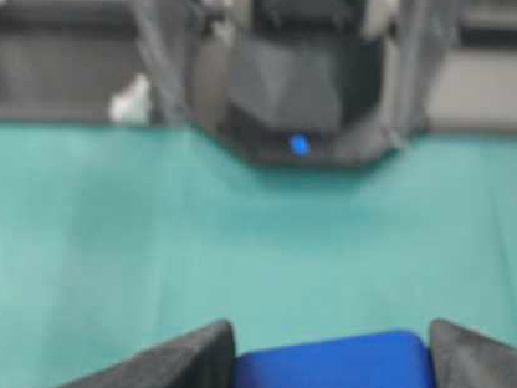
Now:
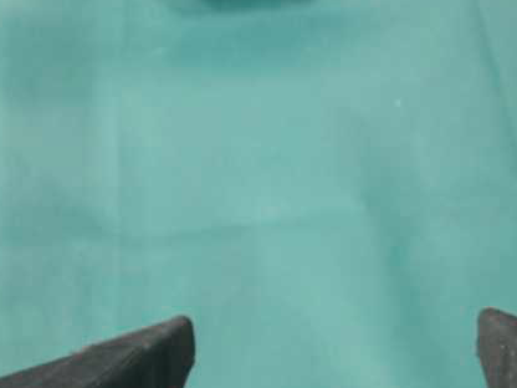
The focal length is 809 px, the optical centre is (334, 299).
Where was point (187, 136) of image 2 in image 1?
[225, 294]
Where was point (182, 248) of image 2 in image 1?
hidden
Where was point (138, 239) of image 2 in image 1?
hidden
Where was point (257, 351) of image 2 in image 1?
out of view
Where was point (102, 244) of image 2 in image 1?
hidden
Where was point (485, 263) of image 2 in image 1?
out of view
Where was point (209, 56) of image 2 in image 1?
[255, 227]
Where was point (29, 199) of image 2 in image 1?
[73, 331]
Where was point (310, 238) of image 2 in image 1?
hidden
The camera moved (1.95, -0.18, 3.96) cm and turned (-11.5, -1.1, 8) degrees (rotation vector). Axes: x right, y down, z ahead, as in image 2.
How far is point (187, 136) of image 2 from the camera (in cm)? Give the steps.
Same point in image 1: (225, 294)
Lens distortion: small
Without the rotation = (225, 294) rotated by (11.5, 1.1, -8) degrees = (228, 145)
Disparity in x = 228 − 187 = 41 px
Pixels from centre = 228 − 334 = -106 px
Depth = (focal length × move right − pixels from centre × move ahead) / disparity = (809 × 1.95 − (-106) × 3.96) / 41 = (1577.55 − (-419.76)) / 41 = 1997.31 / 41 = 48.7 cm
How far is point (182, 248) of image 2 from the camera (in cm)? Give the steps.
Same point in image 1: hidden, so can't triangulate
Estimated depth ≈ 45.6 cm
